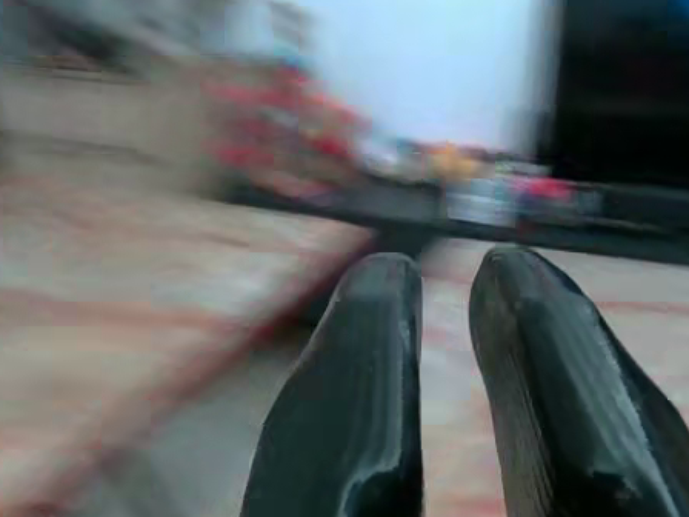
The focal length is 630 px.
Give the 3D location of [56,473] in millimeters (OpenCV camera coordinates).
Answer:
(-201, 150, 467)

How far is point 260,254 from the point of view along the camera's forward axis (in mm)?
848

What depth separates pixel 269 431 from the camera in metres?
0.066

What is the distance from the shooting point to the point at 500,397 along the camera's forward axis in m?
0.078

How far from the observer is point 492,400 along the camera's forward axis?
8.4 cm

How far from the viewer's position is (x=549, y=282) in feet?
0.256

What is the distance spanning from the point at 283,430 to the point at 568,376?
0.098 ft

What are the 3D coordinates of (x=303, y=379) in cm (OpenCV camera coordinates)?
(-0.4, 1.3, 6.9)

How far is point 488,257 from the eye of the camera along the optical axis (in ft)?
0.303

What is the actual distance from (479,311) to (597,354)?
0.027 m

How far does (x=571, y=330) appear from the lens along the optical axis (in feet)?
0.226

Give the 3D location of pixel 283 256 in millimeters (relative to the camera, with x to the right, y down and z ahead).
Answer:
(-79, -4, 843)

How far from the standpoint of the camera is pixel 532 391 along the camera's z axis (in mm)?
66

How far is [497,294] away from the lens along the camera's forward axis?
0.272 ft
